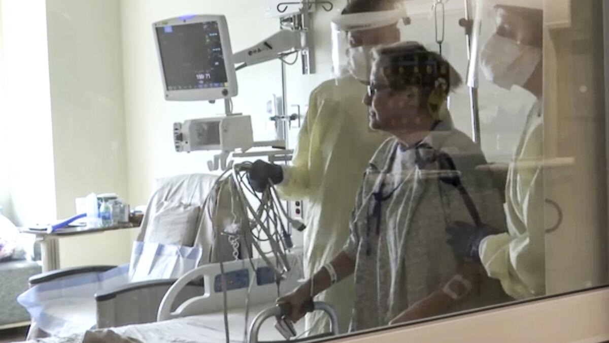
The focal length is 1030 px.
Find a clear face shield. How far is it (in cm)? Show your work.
Pixel: (362, 39)
Endpoints: (332, 67), (401, 8)
Apparent span = sqrt((401 - 332)^2 + (67 - 8)^2) = 91 px
Actual span: about 26.4 cm
Depth = focal length * actual span / apparent span = 1030 * 26.4 / 91 = 298.8 cm
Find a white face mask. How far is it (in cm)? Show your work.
Pixel: (508, 61)
Endpoints: (480, 58), (537, 64)
Apparent span = sqrt((537 - 480)^2 + (64 - 58)^2) = 57 px
Actual span: about 14.3 cm
Depth = focal length * actual span / apparent span = 1030 * 14.3 / 57 = 258.4 cm
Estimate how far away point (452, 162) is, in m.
2.702
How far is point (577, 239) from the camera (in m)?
2.465
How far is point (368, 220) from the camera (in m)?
2.785
